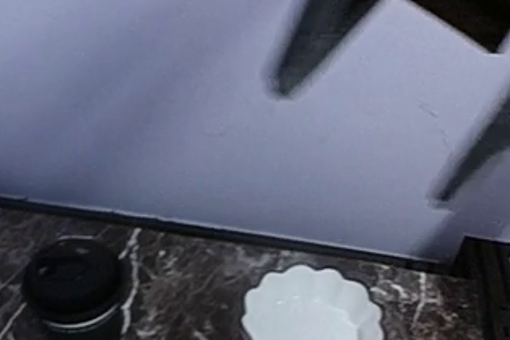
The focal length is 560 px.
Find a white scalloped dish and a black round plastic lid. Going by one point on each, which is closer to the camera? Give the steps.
White scalloped dish: at (309, 319), depth ≈ 53.1 cm
Black round plastic lid: at (75, 277), depth ≈ 43.8 cm
Comparison: 43.8 < 53.1
Closer to the camera: black round plastic lid
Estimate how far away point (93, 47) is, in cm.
60.1
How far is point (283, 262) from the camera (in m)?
0.630
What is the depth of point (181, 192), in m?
0.717
